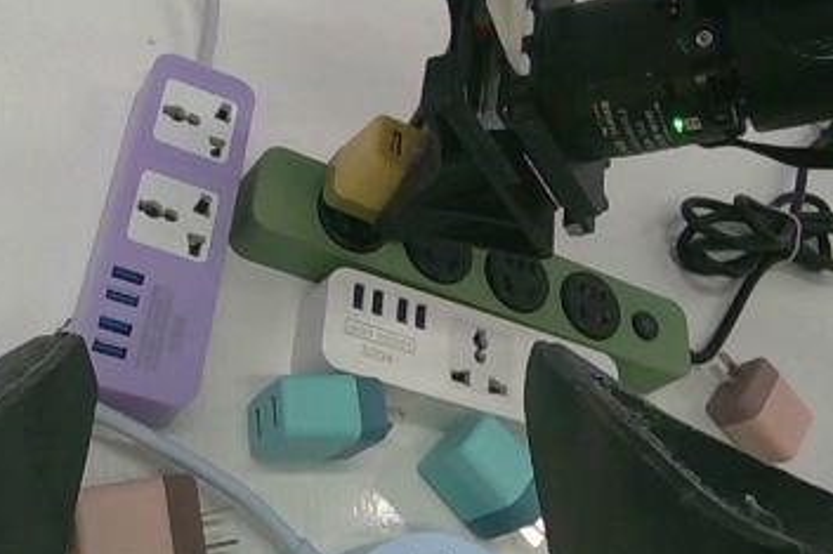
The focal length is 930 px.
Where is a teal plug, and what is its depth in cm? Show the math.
Location: (480, 472)
Opposite edges: (451, 435), (529, 523)
Span in pixels = sqrt((529 - 451)^2 + (523 - 435)^2) = 118 px
Real span ≈ 4.9 cm
Distance from the camera = focal length * real span / span in pixels = 930 * 4.9 / 118 = 38.6 cm
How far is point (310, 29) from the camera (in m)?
0.49
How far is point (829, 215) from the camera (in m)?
0.60
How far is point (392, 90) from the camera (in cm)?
50.3
